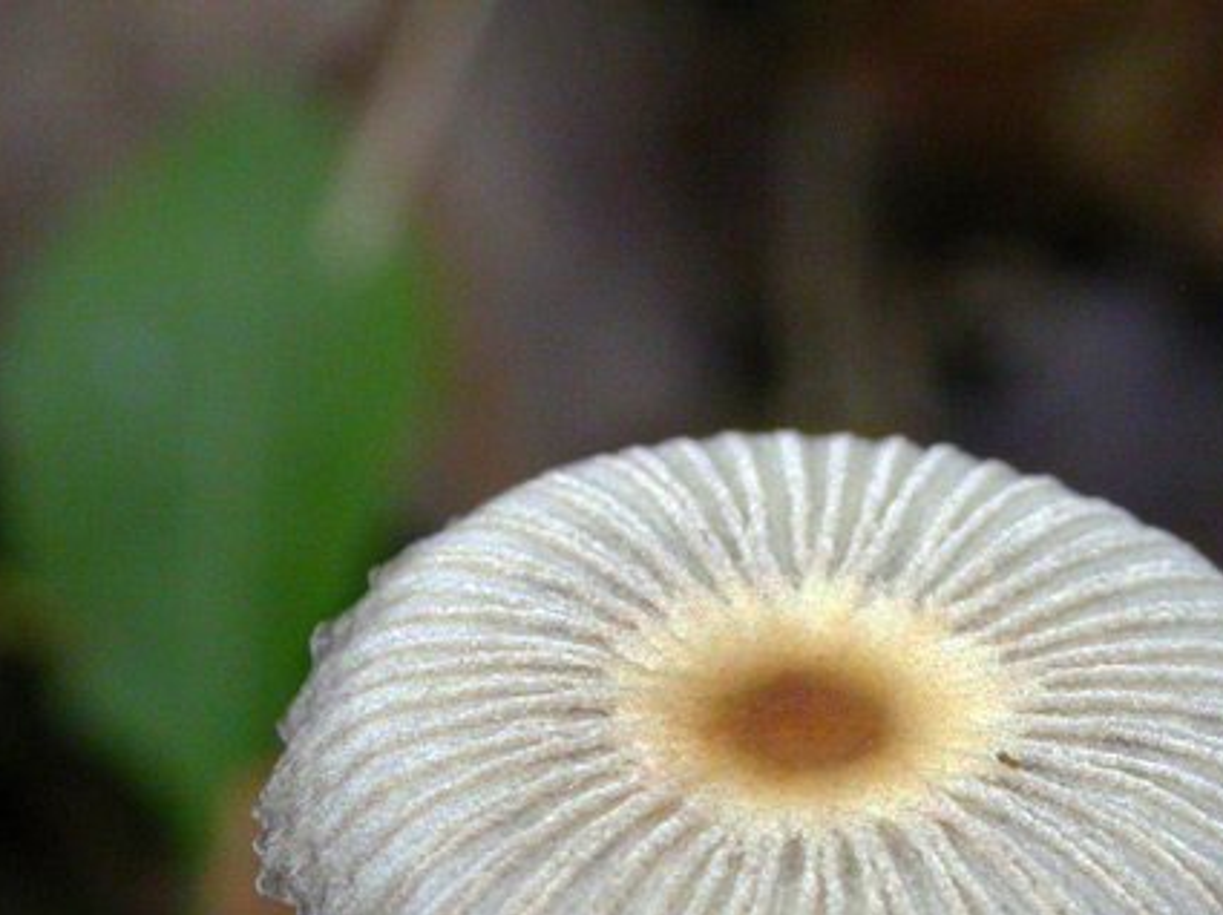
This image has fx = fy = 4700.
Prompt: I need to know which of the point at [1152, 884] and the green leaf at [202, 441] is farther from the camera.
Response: The green leaf at [202, 441]

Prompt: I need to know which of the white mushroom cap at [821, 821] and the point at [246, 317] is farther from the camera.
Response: The point at [246, 317]

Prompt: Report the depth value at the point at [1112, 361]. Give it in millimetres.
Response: Roughly 157 mm

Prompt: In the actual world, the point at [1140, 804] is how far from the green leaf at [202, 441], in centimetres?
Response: Roughly 5.8 cm

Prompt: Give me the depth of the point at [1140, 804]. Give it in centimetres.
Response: Roughly 7.8 cm

